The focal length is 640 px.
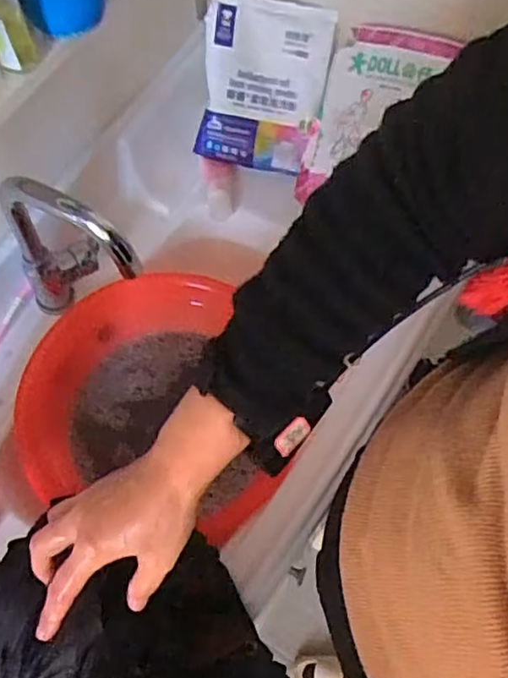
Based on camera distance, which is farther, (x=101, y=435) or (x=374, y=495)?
(x=101, y=435)

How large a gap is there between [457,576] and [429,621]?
35mm

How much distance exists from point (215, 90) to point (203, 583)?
63.1cm

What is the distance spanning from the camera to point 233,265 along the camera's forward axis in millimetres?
923

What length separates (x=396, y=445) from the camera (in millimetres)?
415

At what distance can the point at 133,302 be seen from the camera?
854 mm

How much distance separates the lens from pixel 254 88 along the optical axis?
2.978 ft

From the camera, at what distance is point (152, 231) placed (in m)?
0.912

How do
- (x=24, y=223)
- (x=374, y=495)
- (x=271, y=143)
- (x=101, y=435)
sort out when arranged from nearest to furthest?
(x=374, y=495), (x=24, y=223), (x=101, y=435), (x=271, y=143)

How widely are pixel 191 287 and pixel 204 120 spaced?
22.3 cm

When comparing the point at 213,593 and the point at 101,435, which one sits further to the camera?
the point at 101,435

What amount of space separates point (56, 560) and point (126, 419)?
0.400 meters

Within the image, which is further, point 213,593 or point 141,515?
point 213,593

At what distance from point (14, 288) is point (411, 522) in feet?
1.981

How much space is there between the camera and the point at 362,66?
2.761ft

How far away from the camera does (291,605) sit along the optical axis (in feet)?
4.210

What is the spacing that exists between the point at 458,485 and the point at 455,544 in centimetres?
3.1

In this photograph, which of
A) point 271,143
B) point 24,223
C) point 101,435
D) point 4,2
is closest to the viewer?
point 4,2

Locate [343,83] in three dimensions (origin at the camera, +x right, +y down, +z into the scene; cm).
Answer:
(11.0, -30.4, 85.9)

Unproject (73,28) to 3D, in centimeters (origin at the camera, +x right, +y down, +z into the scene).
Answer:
(-15.3, -25.4, 59.4)

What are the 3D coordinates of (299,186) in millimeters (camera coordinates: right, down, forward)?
(59, -192, 890)

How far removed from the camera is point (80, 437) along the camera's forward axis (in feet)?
2.660

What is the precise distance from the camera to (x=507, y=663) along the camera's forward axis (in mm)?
270
